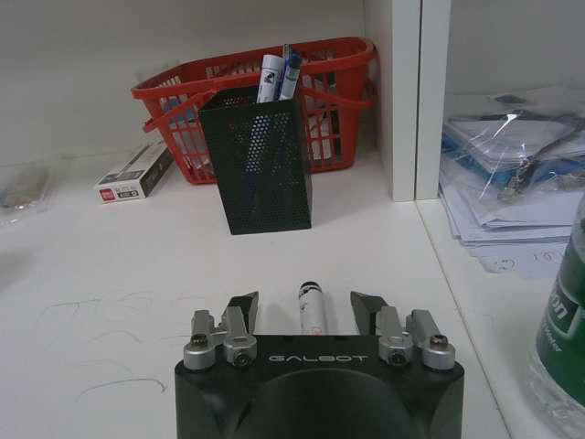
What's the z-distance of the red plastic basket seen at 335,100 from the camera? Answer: about 12.8 inches
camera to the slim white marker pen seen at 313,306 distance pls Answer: about 8.3 inches
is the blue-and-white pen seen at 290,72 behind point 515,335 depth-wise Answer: yes
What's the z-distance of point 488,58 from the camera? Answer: about 18.1 inches
